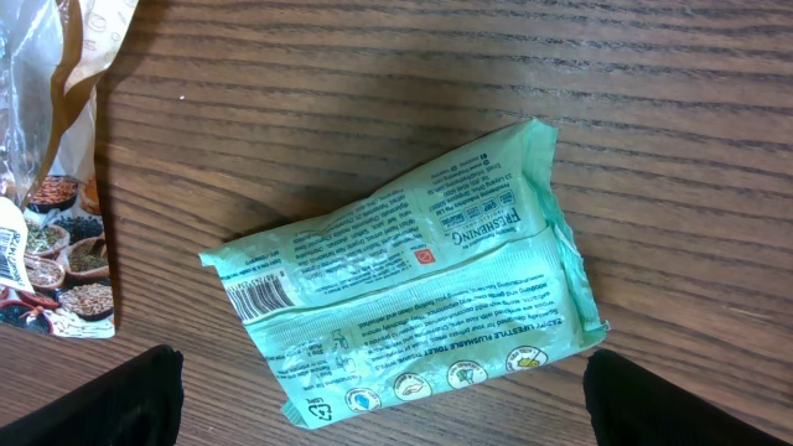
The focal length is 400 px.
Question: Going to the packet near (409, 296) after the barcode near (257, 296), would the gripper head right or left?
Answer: right

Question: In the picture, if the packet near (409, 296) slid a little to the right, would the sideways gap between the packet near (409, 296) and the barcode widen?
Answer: yes

